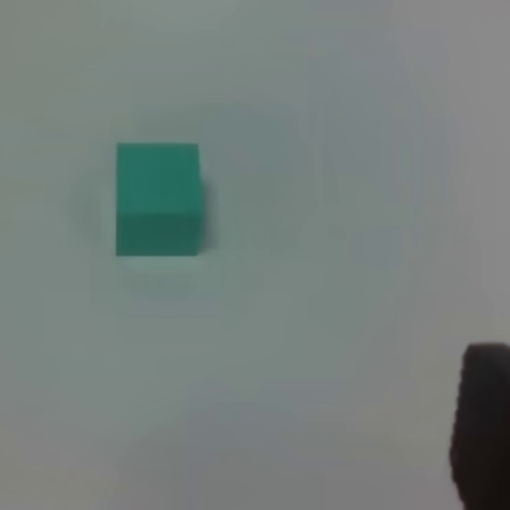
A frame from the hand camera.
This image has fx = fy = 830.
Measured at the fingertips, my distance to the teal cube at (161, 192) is 27cm.
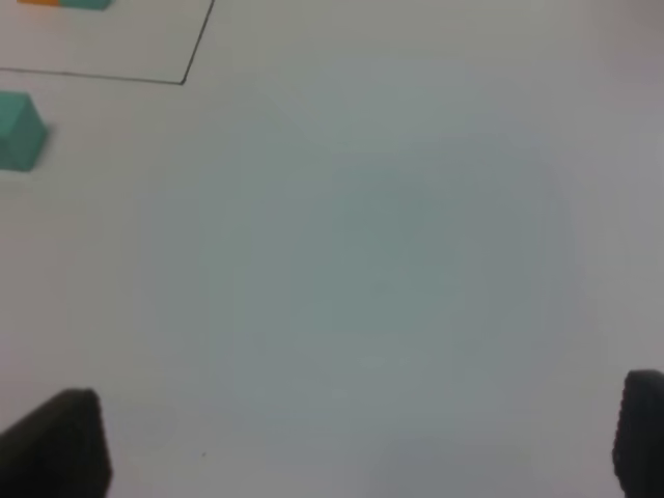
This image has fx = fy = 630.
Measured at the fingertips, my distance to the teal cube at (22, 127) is 42cm.
